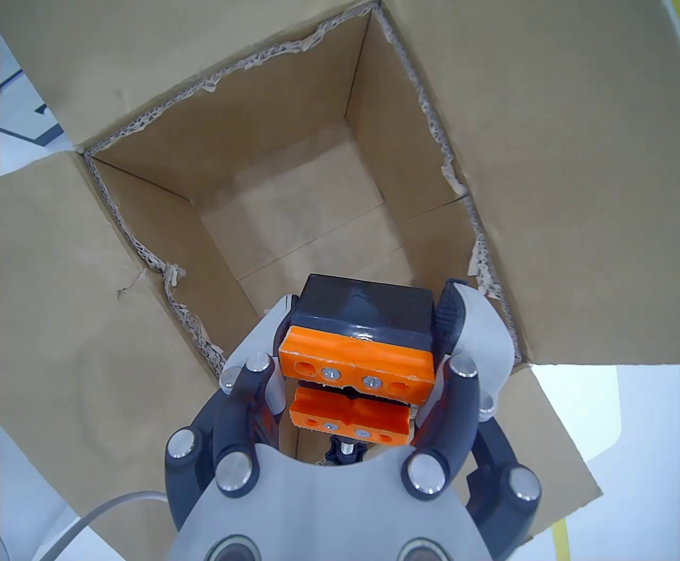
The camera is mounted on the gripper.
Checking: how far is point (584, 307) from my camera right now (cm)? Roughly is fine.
17
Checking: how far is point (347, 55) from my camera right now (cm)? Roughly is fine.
20
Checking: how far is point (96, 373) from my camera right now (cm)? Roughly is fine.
16
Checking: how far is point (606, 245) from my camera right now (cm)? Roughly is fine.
15
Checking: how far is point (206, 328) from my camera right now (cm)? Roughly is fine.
21
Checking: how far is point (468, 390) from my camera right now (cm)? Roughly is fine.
7
